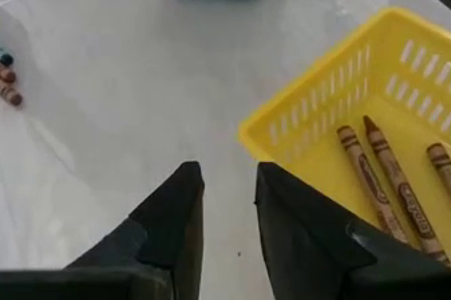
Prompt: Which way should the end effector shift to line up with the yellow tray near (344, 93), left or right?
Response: right

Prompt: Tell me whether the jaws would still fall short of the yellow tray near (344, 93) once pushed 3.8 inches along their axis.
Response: yes

